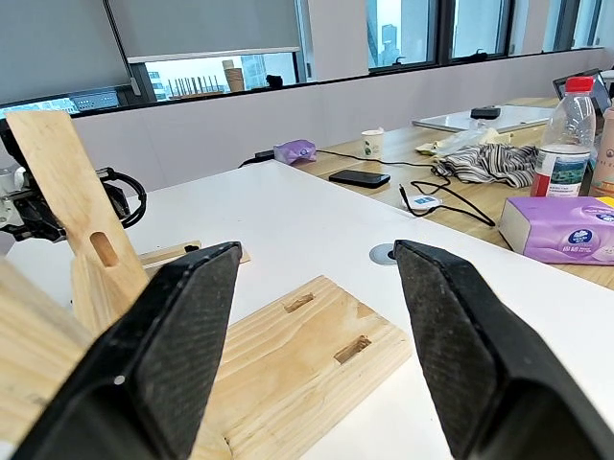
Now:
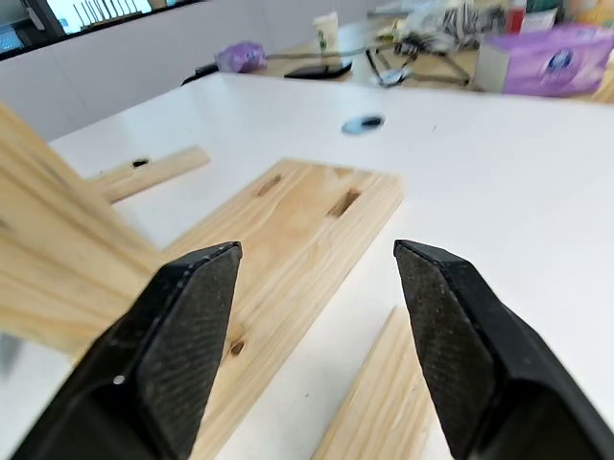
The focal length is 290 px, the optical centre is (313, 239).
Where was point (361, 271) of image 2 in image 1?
[360, 437]
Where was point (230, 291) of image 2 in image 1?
on the gripper
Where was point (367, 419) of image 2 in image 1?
out of view
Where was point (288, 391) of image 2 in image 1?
out of view
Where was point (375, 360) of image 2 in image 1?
out of view
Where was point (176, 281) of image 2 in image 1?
on the gripper
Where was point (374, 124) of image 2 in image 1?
hidden
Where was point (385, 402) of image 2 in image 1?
out of view
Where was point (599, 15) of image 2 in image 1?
out of view
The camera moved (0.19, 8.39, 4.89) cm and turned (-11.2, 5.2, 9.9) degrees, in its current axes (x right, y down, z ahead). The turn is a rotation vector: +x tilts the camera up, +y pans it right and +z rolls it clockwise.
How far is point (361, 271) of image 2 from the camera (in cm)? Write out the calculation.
Same point in image 1: (360, 437)
Lens distortion: small
Corrected for the turn = (360, 437) rotated by (11.2, -5.2, -9.9) degrees = (355, 354)
Parallax in y = 354 − 271 = 83 px
Pixels from centre = 354 − 239 = 115 px
Depth = (focal length × move down − pixels from centre × move ahead) / parallax = (290 × 8.39 − 115 × 4.89) / 83 = (2433.1 − 562.35) / 83 = 1870.75 / 83 = 22.5 cm
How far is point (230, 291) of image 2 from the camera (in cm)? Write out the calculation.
Same point in image 1: it moves with the camera, so can't triangulate
Depth ≈ 9.4 cm
